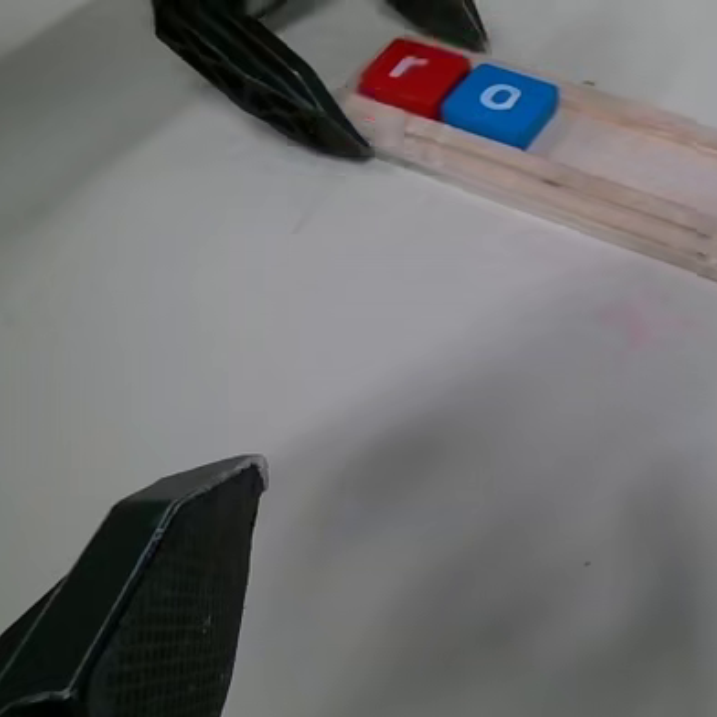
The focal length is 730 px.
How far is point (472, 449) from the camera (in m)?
0.178
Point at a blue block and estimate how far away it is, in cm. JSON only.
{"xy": [502, 105], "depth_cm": 24.2}
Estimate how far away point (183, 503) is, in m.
0.075
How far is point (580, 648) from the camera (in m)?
0.151
